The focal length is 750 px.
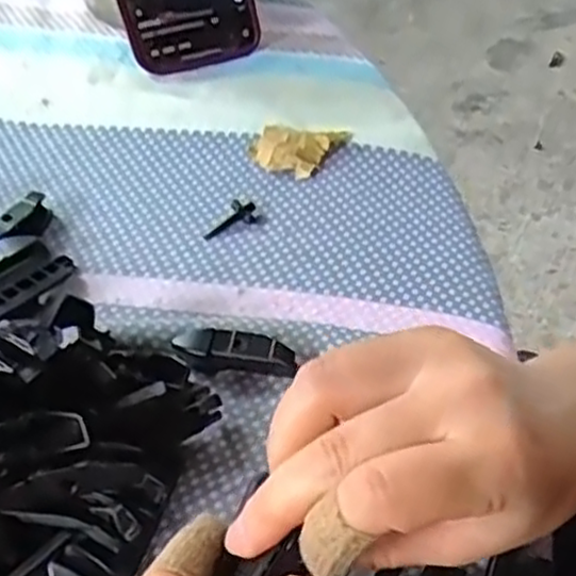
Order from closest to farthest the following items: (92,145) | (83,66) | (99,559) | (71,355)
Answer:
(99,559)
(71,355)
(92,145)
(83,66)

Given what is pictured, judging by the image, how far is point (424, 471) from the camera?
18.1cm

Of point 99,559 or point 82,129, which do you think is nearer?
point 99,559

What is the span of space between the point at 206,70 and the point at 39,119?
99mm

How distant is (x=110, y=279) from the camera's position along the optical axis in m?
0.38

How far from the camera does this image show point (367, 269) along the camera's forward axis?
366 mm

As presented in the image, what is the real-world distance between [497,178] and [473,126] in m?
0.17

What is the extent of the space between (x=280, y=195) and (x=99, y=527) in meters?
0.21

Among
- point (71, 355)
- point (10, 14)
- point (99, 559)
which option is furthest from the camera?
point (10, 14)

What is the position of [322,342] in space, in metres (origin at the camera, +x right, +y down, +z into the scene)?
(0.015, 0.025, 0.335)

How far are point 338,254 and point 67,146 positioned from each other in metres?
0.17

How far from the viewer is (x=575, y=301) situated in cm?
138.1

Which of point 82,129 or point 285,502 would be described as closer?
point 285,502

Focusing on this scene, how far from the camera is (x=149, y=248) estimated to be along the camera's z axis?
39.3 cm

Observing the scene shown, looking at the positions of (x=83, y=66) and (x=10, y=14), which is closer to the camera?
(x=83, y=66)

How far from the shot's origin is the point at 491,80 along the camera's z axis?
6.212ft

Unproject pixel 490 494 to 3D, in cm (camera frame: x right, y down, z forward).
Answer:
(5.2, 5.3, 18.4)

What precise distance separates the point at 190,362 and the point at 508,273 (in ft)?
3.95

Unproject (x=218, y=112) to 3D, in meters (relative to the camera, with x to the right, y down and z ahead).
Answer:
(-0.036, -0.095, 0.453)

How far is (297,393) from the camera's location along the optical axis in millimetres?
208

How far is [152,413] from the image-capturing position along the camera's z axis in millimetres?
311

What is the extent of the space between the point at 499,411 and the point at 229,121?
0.969 feet

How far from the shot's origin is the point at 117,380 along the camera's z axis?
0.31 m
